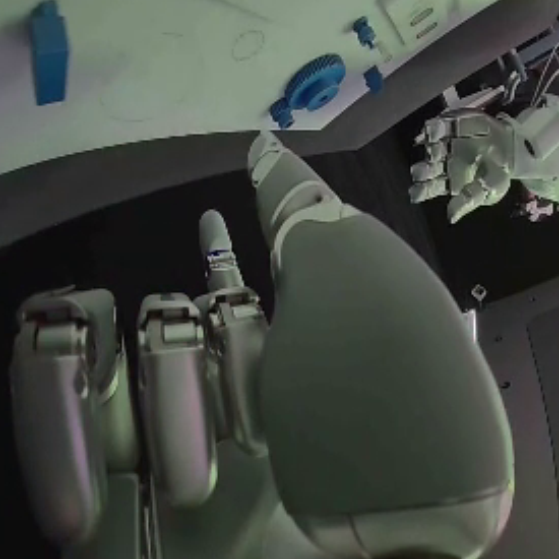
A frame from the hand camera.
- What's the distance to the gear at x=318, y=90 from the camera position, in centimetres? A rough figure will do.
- About 22cm.
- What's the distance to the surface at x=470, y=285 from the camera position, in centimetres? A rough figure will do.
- About 283cm.
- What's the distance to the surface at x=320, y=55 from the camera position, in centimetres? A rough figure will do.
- About 20cm.
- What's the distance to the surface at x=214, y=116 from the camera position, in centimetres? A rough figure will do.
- About 21cm.
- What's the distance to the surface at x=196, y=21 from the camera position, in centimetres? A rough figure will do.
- About 11cm.
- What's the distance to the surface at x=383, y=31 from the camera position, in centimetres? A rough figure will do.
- About 20cm.
